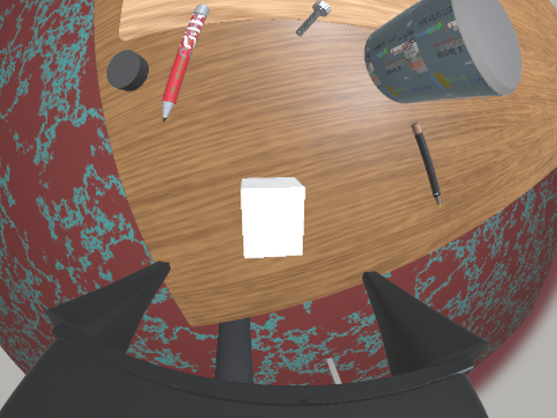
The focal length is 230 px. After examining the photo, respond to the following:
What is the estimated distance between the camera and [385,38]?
0.387 feet

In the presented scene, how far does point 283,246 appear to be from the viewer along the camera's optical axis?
0.522 ft

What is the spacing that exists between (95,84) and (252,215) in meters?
1.034

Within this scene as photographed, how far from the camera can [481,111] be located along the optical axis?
0.185m

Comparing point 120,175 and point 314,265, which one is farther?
point 314,265

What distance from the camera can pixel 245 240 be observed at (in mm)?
154

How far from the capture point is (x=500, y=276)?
57.36 inches

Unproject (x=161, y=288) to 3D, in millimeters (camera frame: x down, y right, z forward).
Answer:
(391, -558, 972)

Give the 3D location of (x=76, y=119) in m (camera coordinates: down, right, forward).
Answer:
(-0.365, -0.881, 0.677)

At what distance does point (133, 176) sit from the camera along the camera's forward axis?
163 millimetres

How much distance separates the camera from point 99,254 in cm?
88.0

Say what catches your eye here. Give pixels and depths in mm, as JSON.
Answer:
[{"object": "can", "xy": [446, 48], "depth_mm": 75}, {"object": "pen", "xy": [426, 161], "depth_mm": 186}, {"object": "bolt", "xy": [319, 10], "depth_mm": 131}, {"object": "cap", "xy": [127, 71], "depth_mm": 122}, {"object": "marker", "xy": [183, 58], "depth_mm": 132}, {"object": "block", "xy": [272, 217], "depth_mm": 151}]

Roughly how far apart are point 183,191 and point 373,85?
0.181 m

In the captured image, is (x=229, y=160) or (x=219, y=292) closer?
(x=229, y=160)

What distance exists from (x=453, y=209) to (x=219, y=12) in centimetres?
30.9

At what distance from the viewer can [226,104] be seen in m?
0.157

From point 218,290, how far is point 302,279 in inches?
3.15
